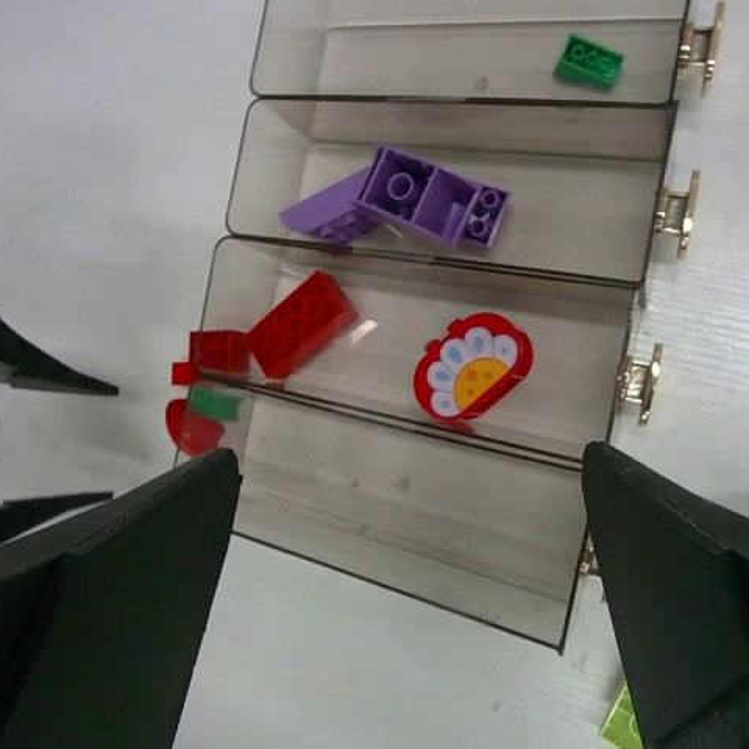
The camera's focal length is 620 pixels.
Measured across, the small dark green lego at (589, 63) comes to 21 mm.
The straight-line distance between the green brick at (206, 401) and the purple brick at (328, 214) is 141 mm.
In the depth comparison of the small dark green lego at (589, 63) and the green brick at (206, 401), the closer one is the small dark green lego.
